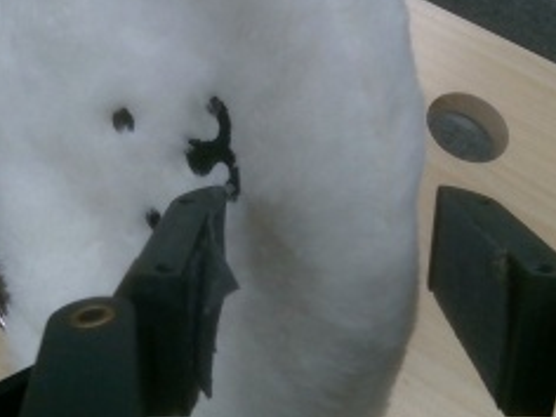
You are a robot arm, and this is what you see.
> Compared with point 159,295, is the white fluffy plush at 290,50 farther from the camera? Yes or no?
yes
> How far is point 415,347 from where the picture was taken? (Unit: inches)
9.1 in
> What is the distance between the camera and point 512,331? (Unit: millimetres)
73 mm
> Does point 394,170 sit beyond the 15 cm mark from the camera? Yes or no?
no
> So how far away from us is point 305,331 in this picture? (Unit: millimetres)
101 mm
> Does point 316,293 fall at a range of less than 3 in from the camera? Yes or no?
no
